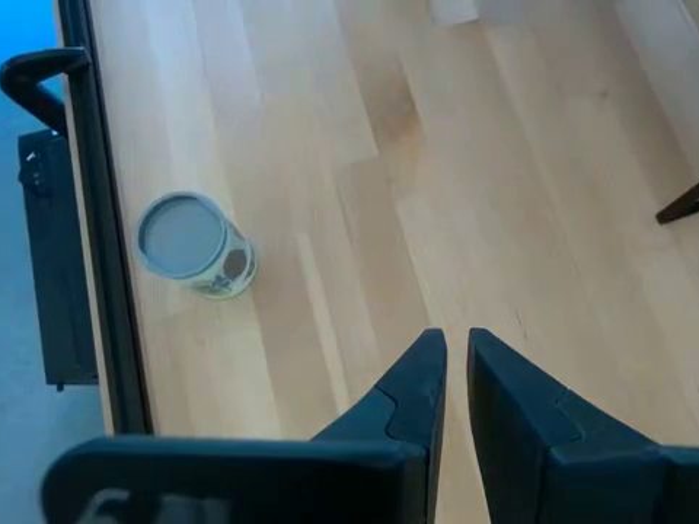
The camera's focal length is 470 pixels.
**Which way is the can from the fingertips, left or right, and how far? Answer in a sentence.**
My estimate is 0.167 meters left.

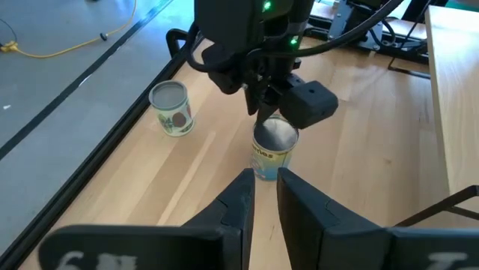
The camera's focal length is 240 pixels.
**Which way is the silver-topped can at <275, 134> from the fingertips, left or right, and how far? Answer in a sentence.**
My estimate is 0.037 meters right.

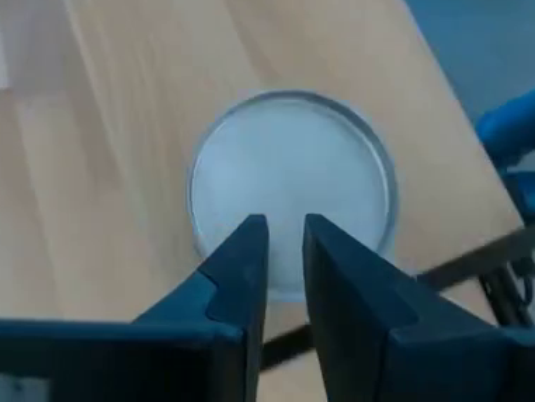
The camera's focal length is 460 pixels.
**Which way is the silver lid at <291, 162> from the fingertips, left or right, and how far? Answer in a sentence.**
My estimate is 0.006 meters right.

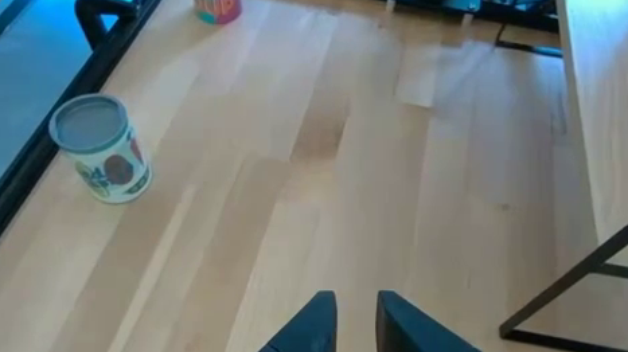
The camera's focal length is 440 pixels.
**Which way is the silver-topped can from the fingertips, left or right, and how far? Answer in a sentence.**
My estimate is 0.208 meters left.

